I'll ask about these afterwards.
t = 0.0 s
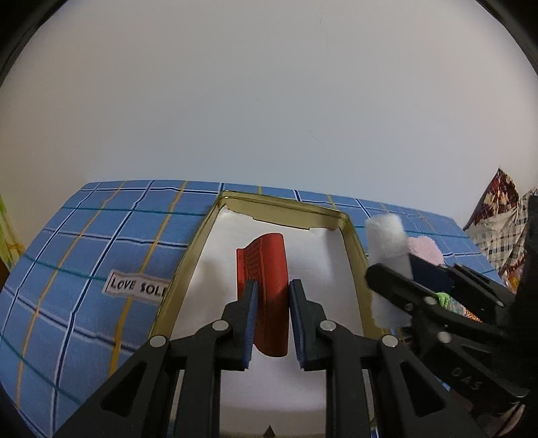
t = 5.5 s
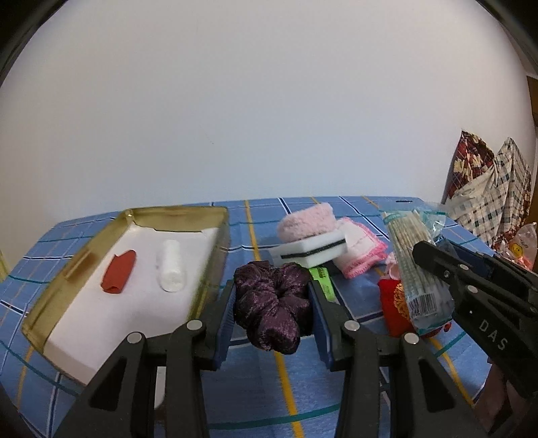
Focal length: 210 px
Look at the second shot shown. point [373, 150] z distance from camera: 412 mm
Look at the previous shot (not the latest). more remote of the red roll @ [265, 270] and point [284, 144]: Point [284, 144]
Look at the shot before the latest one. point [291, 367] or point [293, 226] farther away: Point [293, 226]
